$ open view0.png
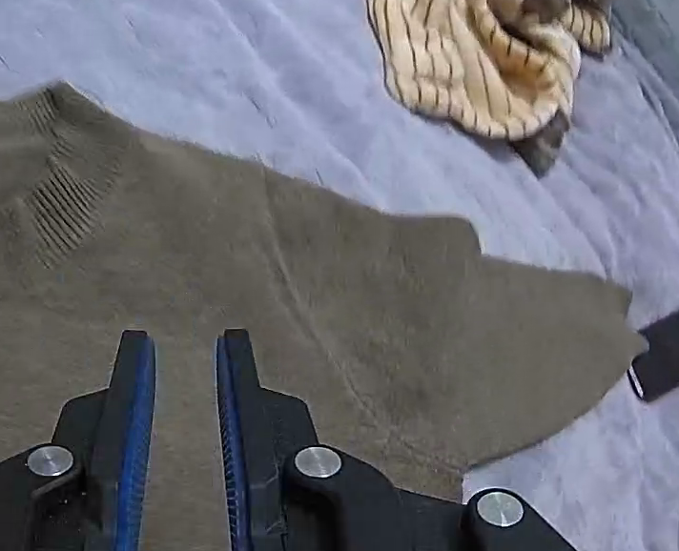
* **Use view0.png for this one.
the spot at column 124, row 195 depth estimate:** 22.7 centimeters
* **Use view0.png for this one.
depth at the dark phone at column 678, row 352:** 55.5 centimeters
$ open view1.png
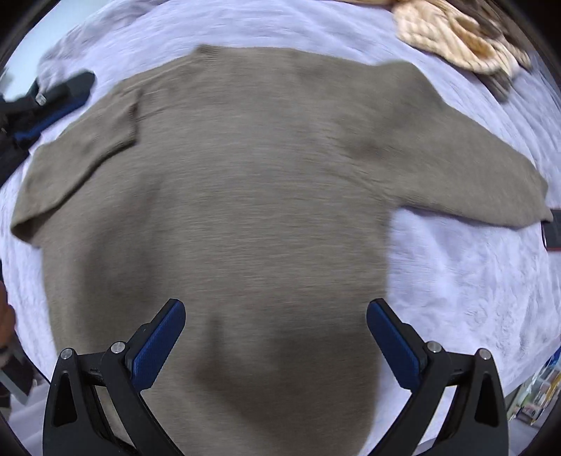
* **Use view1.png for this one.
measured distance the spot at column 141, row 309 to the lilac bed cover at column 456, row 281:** 26.3 centimeters
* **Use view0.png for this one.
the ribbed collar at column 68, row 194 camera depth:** 21.0 centimeters
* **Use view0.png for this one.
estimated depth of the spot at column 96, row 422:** 8.0 centimeters
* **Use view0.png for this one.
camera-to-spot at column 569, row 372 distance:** 41.2 centimeters
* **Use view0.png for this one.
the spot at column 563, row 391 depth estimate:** 39.4 centimeters
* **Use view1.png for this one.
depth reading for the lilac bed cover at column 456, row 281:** 12.8 centimeters
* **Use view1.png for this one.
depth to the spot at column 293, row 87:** 15.5 centimeters
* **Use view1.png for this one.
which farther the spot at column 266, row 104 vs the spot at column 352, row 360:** The spot at column 266, row 104
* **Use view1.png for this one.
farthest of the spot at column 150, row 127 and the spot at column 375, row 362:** The spot at column 150, row 127
